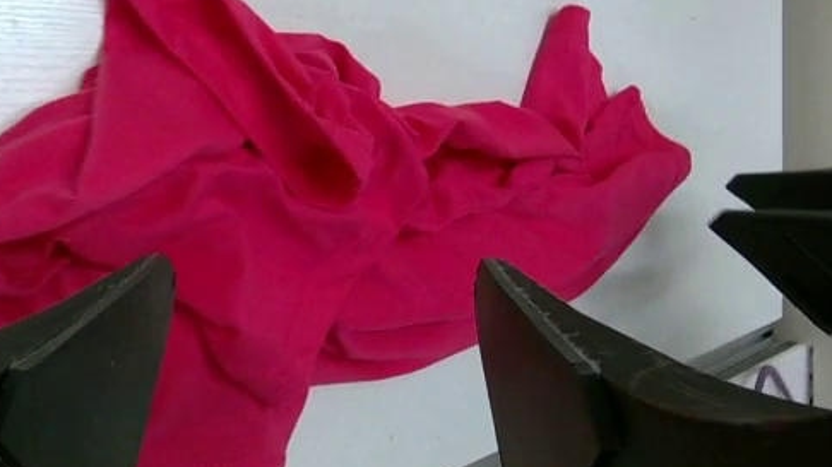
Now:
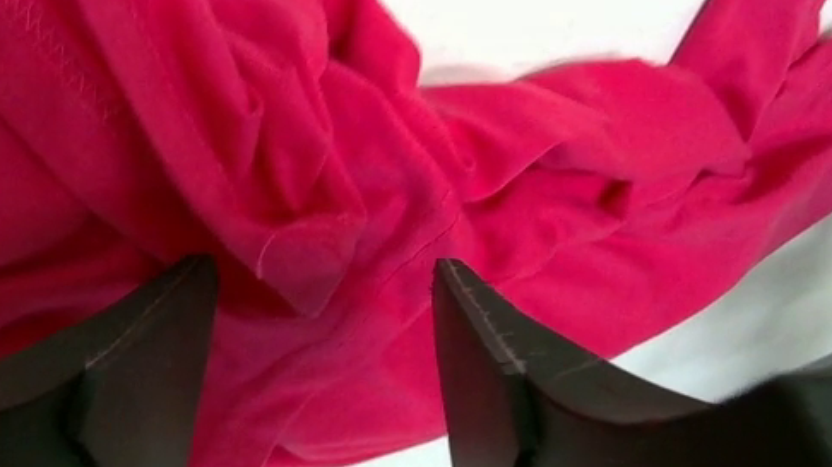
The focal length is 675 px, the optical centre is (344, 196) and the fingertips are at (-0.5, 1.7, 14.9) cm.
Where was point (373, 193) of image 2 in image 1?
[374, 137]
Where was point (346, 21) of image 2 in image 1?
[341, 66]
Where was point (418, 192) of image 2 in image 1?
[394, 144]
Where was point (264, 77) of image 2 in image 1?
[317, 75]
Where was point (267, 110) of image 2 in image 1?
[321, 87]
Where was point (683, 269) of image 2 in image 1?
[562, 235]
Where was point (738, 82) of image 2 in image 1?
[561, 115]
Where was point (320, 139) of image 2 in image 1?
[345, 106]
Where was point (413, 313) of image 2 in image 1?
[400, 223]
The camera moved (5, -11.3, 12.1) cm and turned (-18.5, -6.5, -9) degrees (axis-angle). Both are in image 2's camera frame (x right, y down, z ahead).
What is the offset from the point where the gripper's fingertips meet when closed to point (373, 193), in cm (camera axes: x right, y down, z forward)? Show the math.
Same point in image 1: (374, 137)
Lens distortion: small
With the camera's turn undone = (374, 137) rotated by (18.5, 6.5, 9) degrees = (486, -86)
Parallax in y = -86 − 193 = -279 px
Pixels from centre = -86 − 196 = -282 px
Depth = (focal length × move down − pixels from centre × move ahead) ÷ parallax = (675 × (-11.3) − (-282) × 12.1) ÷ (-279) = (-7627.5 − (-3412.2)) ÷ (-279) = -4215.3 ÷ (-279) = 15.1 cm
Right of the camera = (x − centre x) × depth ÷ focal length = (373 − 344) × 15.1 ÷ 675 = 0.6 cm
Down from the camera = (y − centre y) × depth ÷ focal length = (193 − 196) × 15.1 ÷ 675 = -0.1 cm
Offset = (right, down, depth) − fingertips = (0.6, -0.1, 15.1) − (-0.5, 1.7, 14.9) = (1.1, -1.8, 0.2) cm
If I closed now, would that point be between the fingertips? maybe
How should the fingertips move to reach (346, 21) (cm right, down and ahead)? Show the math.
Same point in image 1: (341, 66)
Lens distortion: small
With the camera's turn undone = (341, 66) rotated by (18.5, 6.5, 9) degrees = (465, -178)
Parallax in y = -178 − 21 = -199 px
Pixels from centre = -178 − 196 = -374 px
Depth = (focal length × move down − pixels from centre × move ahead) ÷ parallax = (675 × (-11.3) − (-374) × 12.1) ÷ (-199) = (-7627.5 − (-4525.4)) ÷ (-199) = -3102.1 ÷ (-199) = 15.6 cm
Right of the camera = (x − centre x) × depth ÷ focal length = (346 − 344) × 15.6 ÷ 675 = 0.0 cm
Down from the camera = (y − centre y) × depth ÷ focal length = (21 − 196) × 15.6 ÷ 675 = -4.0 cm
Offset = (right, down, depth) − fingertips = (0.0, -4.0, 15.6) − (-0.5, 1.7, 14.9) = (0.5, -5.7, 0.7) cm
If I closed now, would that point be between the fingertips? no
